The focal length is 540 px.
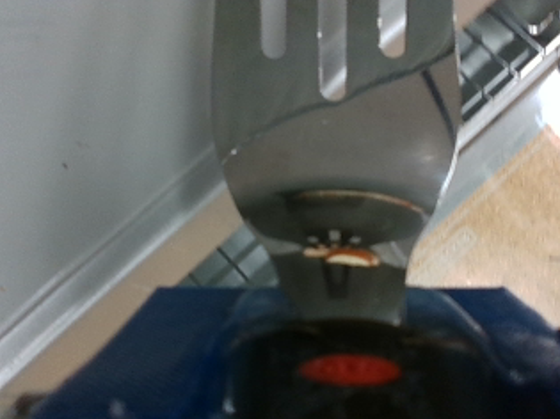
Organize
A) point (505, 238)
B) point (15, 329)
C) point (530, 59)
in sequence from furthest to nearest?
point (505, 238)
point (530, 59)
point (15, 329)

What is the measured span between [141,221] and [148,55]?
4.6cm

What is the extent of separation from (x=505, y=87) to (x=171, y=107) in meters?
0.185

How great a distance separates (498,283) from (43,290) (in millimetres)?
312

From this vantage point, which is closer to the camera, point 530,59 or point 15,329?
point 15,329

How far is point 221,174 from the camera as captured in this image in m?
0.145

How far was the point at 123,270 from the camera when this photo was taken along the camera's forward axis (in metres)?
0.145

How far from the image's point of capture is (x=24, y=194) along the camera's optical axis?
149 mm

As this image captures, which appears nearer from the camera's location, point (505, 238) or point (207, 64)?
point (207, 64)

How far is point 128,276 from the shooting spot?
14.6 cm

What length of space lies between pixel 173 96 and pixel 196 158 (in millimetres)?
19

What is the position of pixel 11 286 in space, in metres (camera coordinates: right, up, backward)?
(-0.071, -0.020, -0.146)

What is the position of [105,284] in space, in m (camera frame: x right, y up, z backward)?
(-0.046, -0.020, -0.145)

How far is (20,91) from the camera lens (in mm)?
146

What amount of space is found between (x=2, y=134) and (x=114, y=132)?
0.029 metres

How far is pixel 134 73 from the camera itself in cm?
15.1

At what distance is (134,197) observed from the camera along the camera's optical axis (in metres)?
0.145

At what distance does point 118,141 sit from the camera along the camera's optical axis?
149mm

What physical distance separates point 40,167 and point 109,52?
0.037 m

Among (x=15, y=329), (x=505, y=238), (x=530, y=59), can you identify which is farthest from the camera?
(x=505, y=238)

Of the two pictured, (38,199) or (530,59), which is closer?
(38,199)

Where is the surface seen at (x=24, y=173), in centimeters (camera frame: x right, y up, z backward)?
(-6.9, 1.0, -14.9)

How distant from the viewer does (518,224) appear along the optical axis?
378mm
